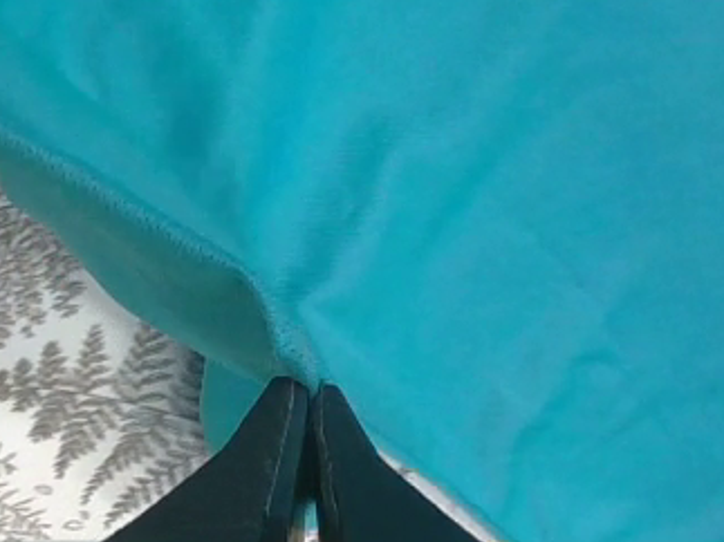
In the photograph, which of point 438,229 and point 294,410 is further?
point 438,229

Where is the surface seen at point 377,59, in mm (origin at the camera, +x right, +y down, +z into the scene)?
(4, -56, 236)

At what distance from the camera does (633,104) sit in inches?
11.52

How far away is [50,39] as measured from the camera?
190 millimetres

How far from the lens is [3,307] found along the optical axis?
8.41 inches

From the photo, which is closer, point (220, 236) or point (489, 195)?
point (220, 236)

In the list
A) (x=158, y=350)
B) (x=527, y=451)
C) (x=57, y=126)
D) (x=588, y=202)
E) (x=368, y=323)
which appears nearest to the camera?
(x=57, y=126)

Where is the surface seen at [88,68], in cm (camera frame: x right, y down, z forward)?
(-6.2, -4.6, 19.6)

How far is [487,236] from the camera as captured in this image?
28.3 centimetres

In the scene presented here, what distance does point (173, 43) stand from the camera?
202 millimetres

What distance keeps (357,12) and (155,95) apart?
0.190 feet

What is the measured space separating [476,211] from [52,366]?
0.438 ft

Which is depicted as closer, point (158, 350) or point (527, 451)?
point (158, 350)

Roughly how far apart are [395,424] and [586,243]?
0.302ft

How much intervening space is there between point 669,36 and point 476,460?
15.7cm

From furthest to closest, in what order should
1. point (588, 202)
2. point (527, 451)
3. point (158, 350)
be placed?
point (527, 451) → point (588, 202) → point (158, 350)

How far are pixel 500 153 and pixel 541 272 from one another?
0.167ft

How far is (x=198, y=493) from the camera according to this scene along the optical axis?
9.2cm

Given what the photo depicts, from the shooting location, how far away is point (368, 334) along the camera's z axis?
0.267 m

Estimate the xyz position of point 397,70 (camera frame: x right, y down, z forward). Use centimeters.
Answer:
(0.9, -5.4, 24.1)

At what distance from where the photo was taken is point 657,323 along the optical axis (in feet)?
1.144

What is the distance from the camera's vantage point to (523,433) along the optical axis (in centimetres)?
32.9

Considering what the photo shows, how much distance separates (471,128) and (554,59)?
0.112 ft
